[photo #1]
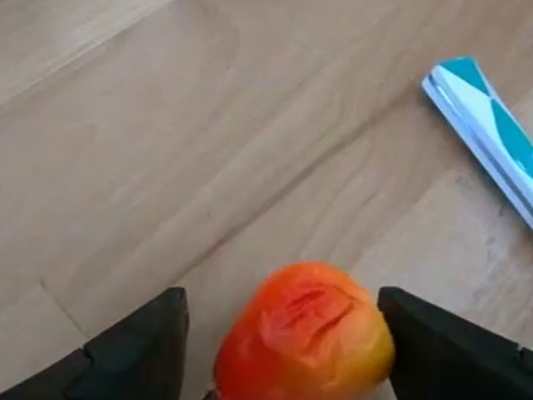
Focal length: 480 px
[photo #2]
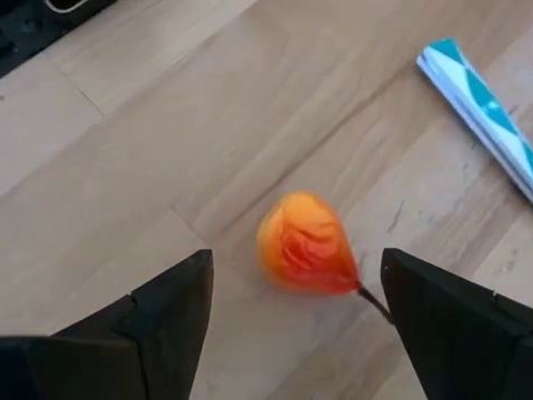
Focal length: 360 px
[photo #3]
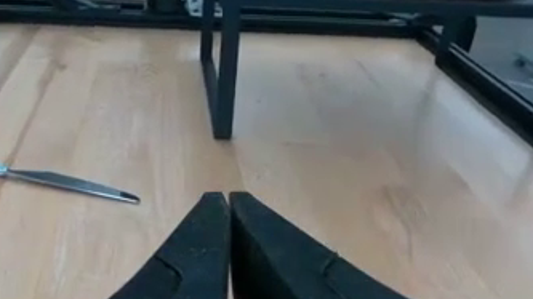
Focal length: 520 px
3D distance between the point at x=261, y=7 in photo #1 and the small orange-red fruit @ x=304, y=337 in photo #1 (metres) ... 0.107
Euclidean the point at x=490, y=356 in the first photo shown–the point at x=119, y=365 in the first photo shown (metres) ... 0.055
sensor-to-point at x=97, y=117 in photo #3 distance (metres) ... 0.476
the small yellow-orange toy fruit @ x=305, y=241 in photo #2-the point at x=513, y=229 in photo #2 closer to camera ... small yellow-orange toy fruit @ x=305, y=241 in photo #2
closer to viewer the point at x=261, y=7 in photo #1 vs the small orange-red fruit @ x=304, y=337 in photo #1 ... small orange-red fruit @ x=304, y=337 in photo #1
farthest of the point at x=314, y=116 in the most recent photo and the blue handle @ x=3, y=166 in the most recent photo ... point at x=314, y=116 in the most recent photo
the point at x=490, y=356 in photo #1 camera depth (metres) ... 0.072
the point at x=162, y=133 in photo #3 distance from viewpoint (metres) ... 0.470
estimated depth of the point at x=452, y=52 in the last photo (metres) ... 0.701
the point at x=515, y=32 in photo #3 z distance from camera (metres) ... 3.968
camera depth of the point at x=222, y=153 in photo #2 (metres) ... 0.137
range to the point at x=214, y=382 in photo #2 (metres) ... 0.113
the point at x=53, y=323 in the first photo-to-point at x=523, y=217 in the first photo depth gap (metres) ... 0.031
